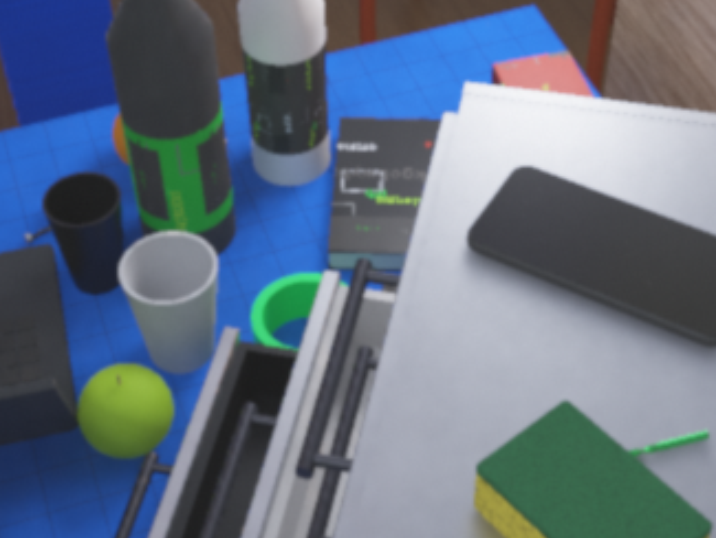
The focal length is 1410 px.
Input: Give the depth of the cup at pixel (166, 278) relative to the camera.
Output: Approximately 1.204 m.
Input: checking depth order, the sponge at pixel (591, 517) or the bottle at pixel (170, 104) nearer the camera?
Output: The sponge.
Input: Which one's further back, the point at (322, 67) or the point at (474, 179)?
Output: The point at (322, 67).
Input: Straight-line distance, the point at (186, 142) to the cup at pixel (166, 278)?
Output: Approximately 0.119 m.
Input: Depth reading at the point at (397, 16)?
Output: Approximately 2.691 m.
Input: What's the length of the vector from the bottle at pixel (170, 104) to the sponge at pixel (591, 517)?
Output: Approximately 0.616 m.
Input: The point at (397, 16) to the point at (474, 179), how far?
Output: Approximately 1.886 m.
Input: How far into the scene is the point at (186, 142), counting from the camera?
Output: Approximately 1.184 m.
